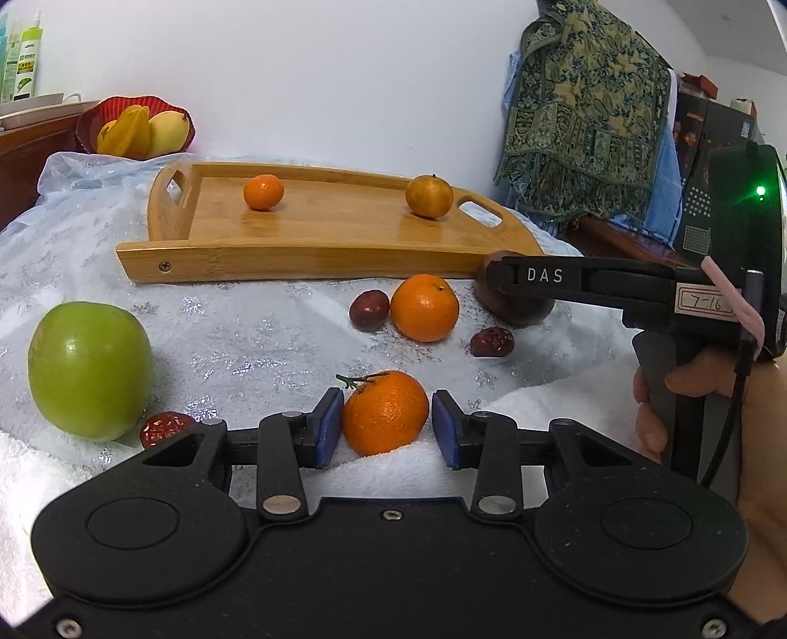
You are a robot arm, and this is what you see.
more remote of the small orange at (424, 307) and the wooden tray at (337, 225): The wooden tray.
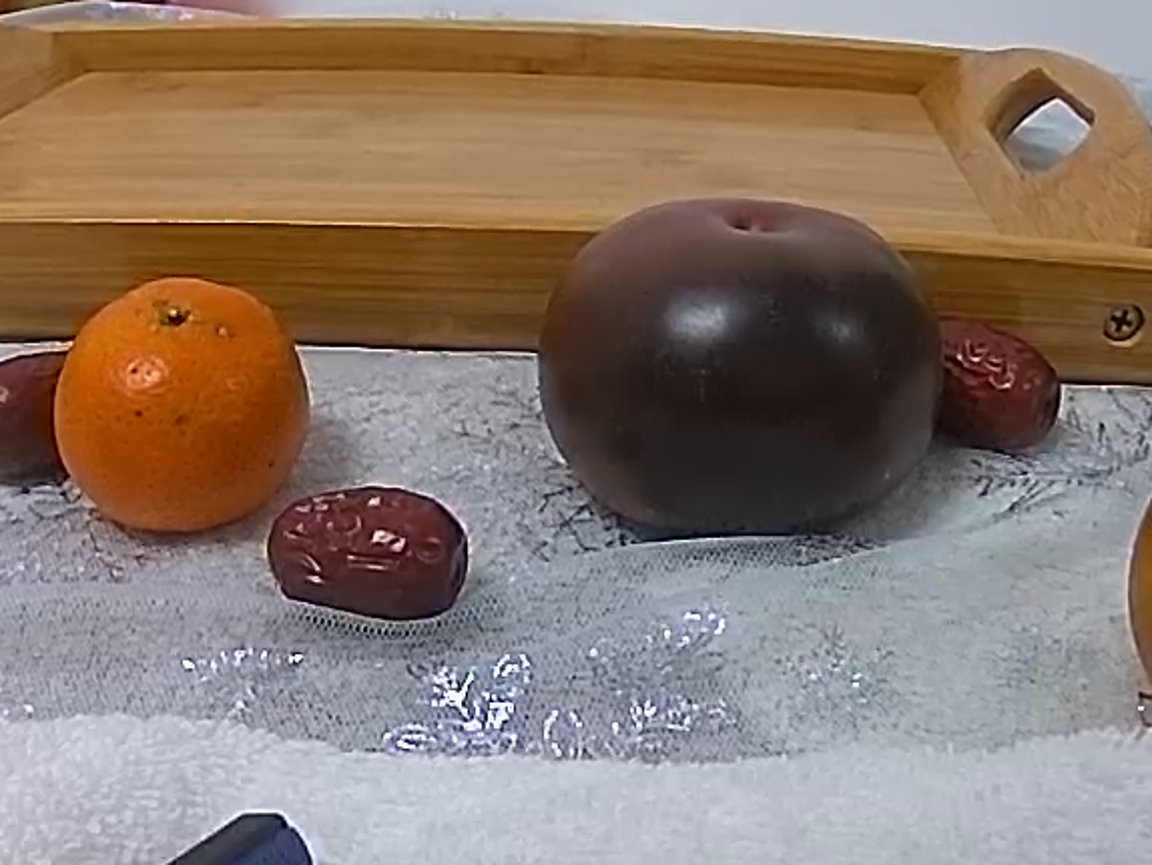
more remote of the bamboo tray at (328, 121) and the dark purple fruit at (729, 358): The bamboo tray.
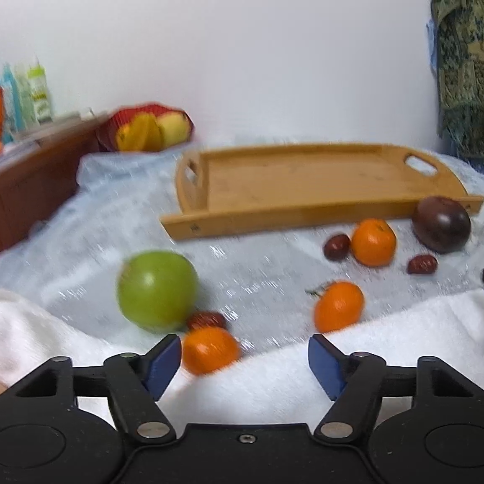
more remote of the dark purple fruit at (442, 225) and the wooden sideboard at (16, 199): The wooden sideboard.
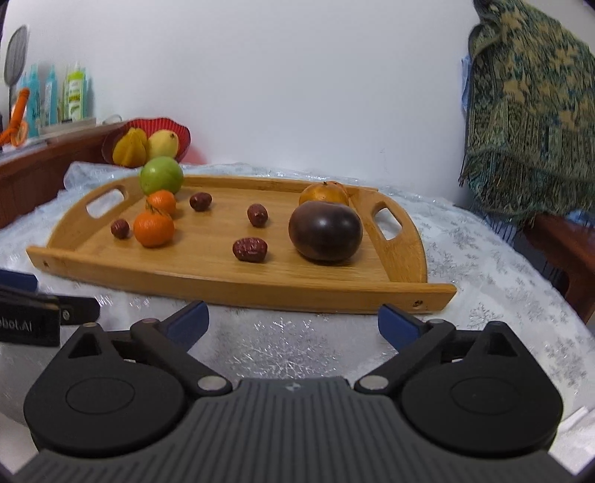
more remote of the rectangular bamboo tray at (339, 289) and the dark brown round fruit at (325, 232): The dark brown round fruit.
